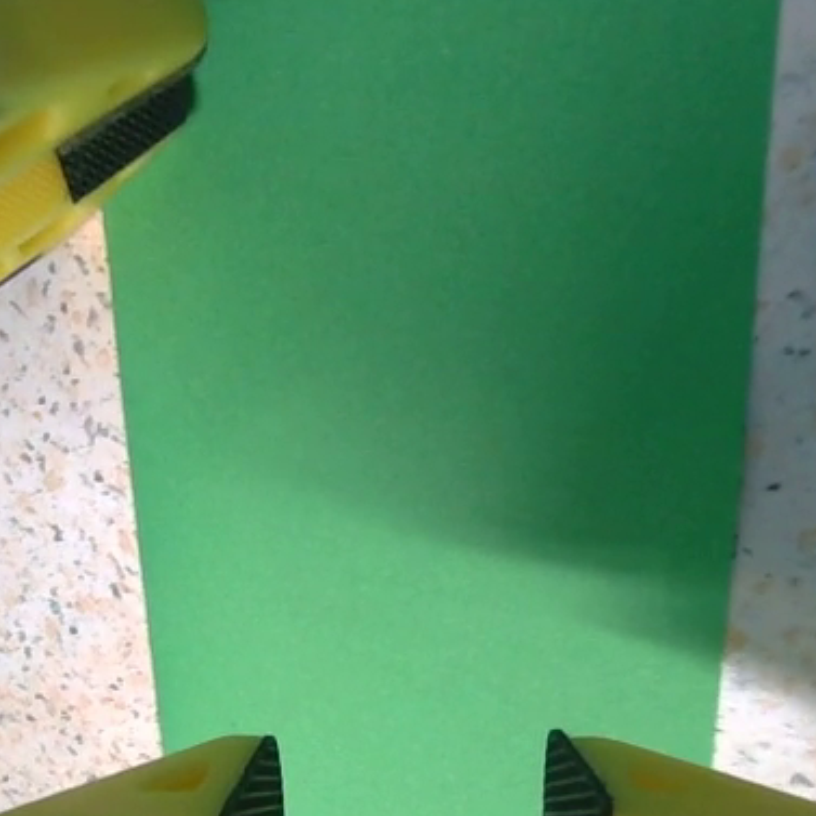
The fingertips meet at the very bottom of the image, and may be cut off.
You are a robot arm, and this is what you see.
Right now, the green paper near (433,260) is 63mm from the gripper tips.
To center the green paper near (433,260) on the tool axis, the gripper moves 3mm to the right and 47mm up.
